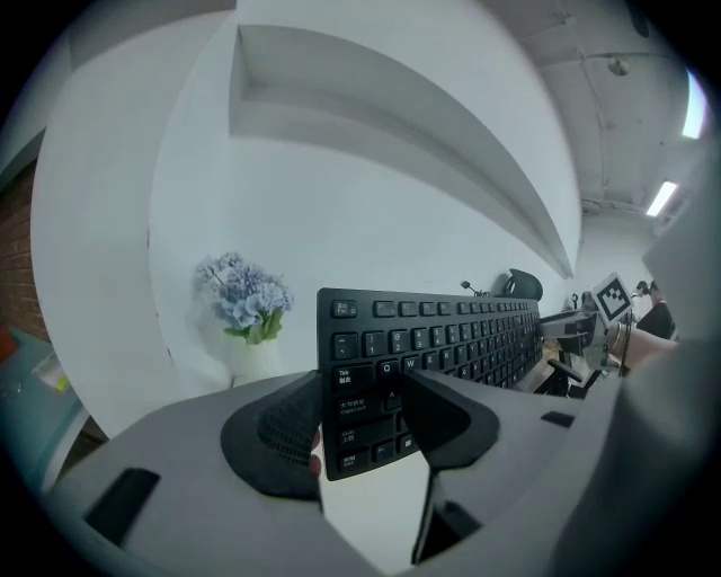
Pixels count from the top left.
What is the true 3D distance from the point at (x=335, y=425) to the point at (x=443, y=382) in cm? A rough figure will do. Digits only. 7
How far away from the viewer does the point at (x=375, y=265) sit in cm? A rough figure will do. Digits only. 44
Let me know the depth of the point at (x=427, y=326). In cm, please. A rough figure will do. Digits only. 11
Taking 77 cm as the threshold, is the point at (x=264, y=229) beyond it from the camera? (yes/no) No.
